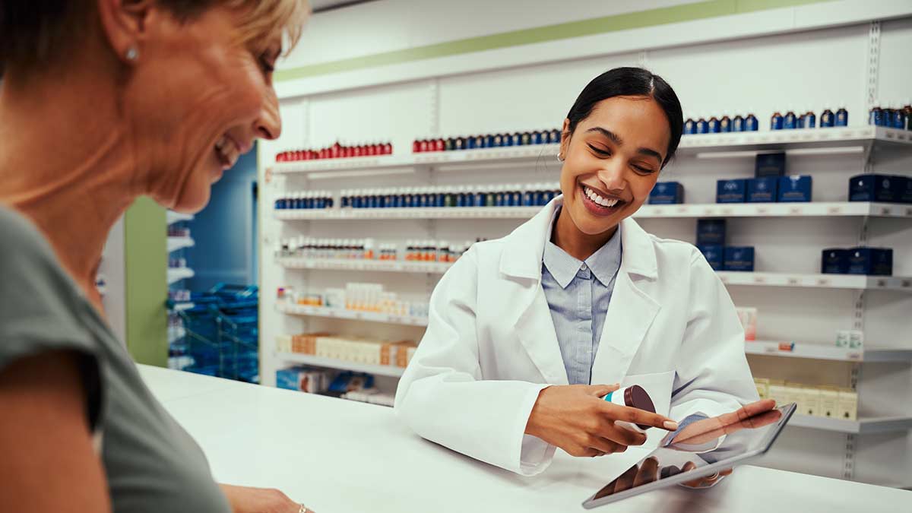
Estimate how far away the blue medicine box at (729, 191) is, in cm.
322.7
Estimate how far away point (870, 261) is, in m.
2.99
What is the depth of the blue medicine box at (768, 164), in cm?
324.8
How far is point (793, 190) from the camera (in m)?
3.07
